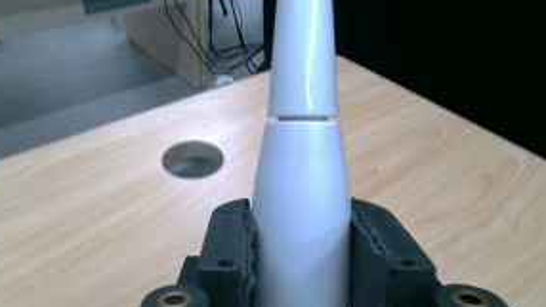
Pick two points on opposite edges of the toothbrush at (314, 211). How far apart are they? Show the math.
Real size ≈ 2.2 cm
Endpoints: (252, 210), (350, 212)
Size in the image = √((350 - 252)² + (212 - 210)²) = 98 px
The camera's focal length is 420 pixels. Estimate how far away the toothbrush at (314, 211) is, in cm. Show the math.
Depth = focal length × real size / size in the image = 420 × 2.2 / 98 = 9.4 cm
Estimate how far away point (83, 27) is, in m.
2.006
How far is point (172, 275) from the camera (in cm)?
25.3
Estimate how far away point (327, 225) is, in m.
0.092
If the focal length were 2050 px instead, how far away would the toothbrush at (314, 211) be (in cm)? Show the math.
Depth = focal length × real size / size in the image = 2050 × 2.2 / 98 = 46.0 cm
